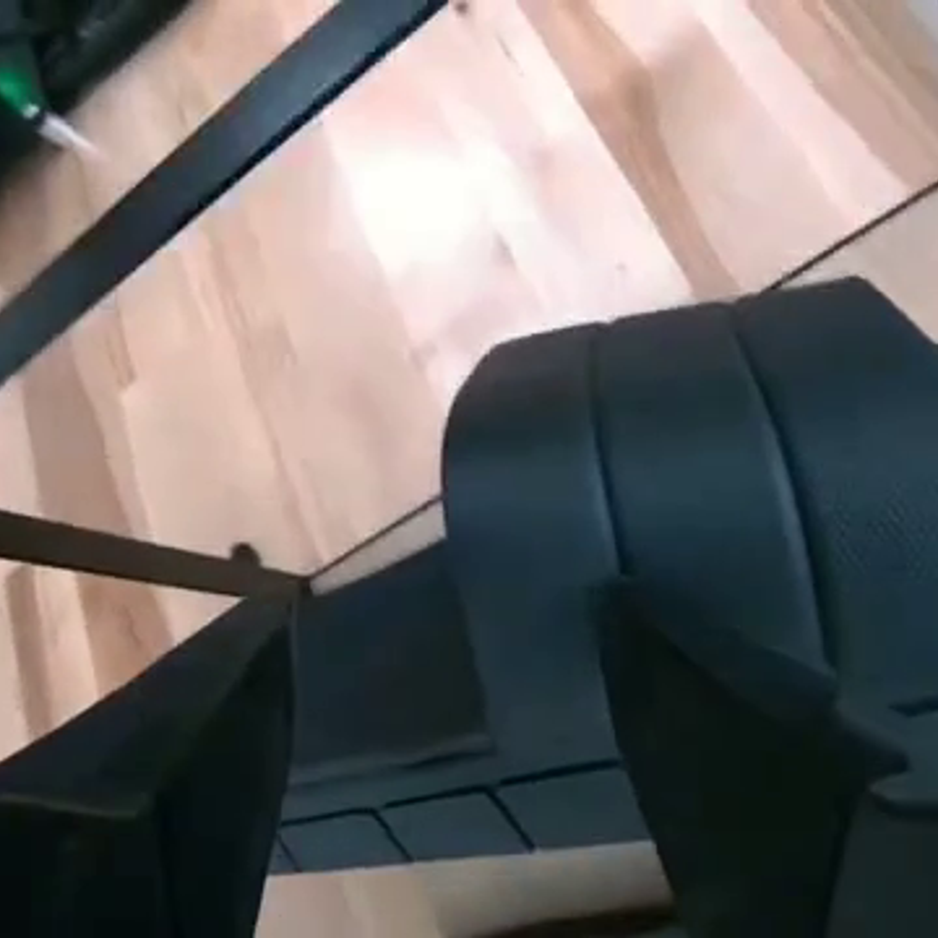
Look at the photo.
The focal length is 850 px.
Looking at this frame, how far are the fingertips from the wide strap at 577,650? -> 1.7 cm.
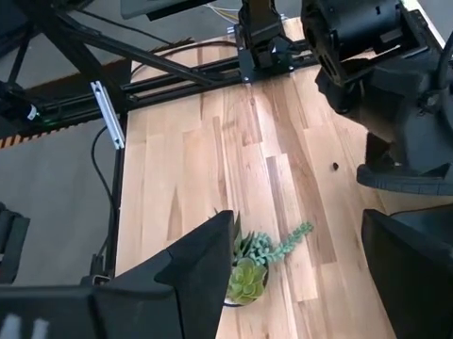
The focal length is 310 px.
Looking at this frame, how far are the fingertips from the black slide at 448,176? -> 38.9 cm.
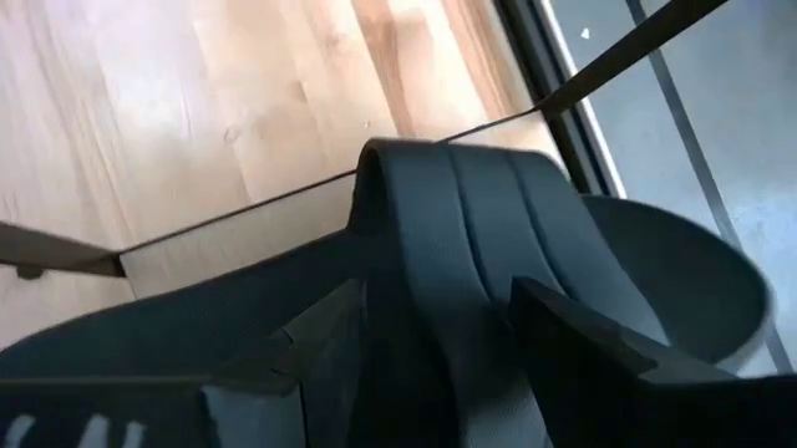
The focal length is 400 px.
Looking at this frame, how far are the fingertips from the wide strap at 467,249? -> 1.7 cm.
